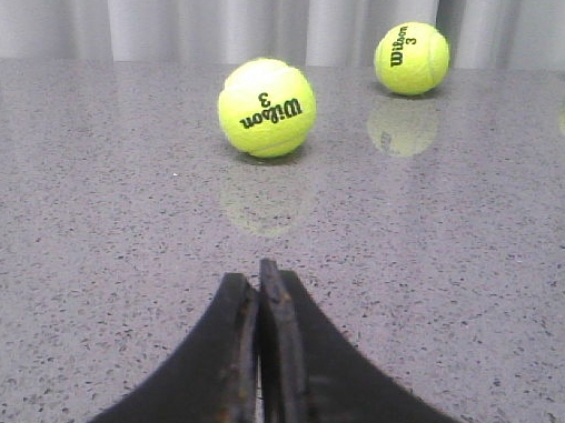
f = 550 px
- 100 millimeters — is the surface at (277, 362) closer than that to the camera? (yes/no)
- Yes
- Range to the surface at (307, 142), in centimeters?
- 41.0 centimeters
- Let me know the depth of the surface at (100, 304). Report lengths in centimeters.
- 23.2 centimeters
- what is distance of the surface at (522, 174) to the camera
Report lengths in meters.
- 0.369 meters
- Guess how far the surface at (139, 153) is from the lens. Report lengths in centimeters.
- 38.0 centimeters
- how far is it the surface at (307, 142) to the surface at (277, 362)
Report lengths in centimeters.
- 33.6 centimeters
